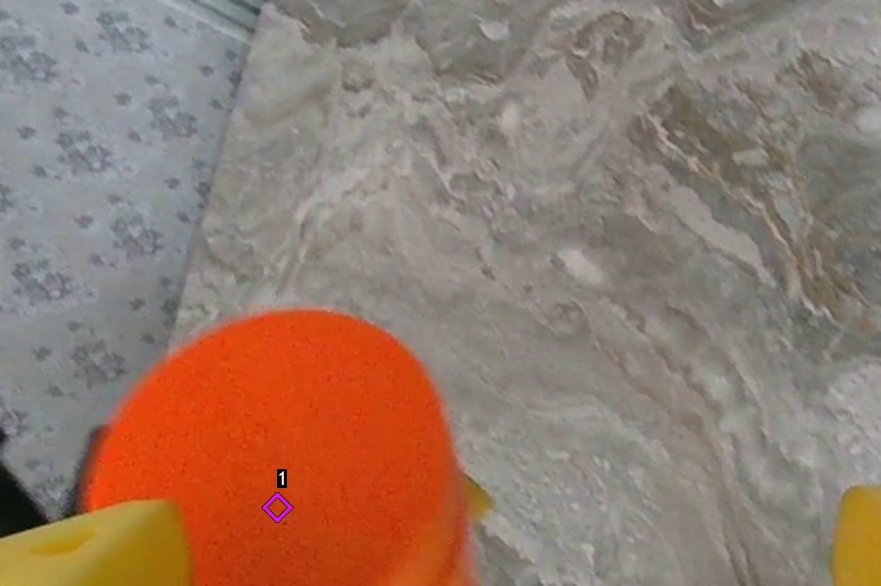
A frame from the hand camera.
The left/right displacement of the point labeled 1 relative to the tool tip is 30 millimetres left.
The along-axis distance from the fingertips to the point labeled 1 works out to 12 millimetres.
